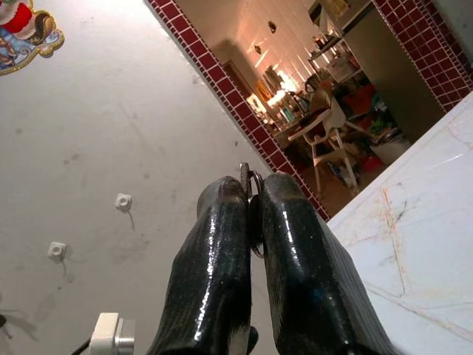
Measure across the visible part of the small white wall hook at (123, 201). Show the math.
Physical size ≈ 5.5 cm
Edge pixels: (121, 212), (125, 194)
Size in the image = √((125 - 121)² + (212 - 194)²) = 18 px
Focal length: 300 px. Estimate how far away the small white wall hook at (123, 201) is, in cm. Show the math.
Distance from the camera = focal length × physical size / size in the image = 300 × 5.5 / 18 = 91.7 cm
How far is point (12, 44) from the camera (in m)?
0.876
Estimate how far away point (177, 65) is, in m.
0.942
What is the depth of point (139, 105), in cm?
91.5
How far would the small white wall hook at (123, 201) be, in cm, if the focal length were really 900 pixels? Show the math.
Distance from the camera = focal length × physical size / size in the image = 900 × 5.5 / 18 = 275.0 cm
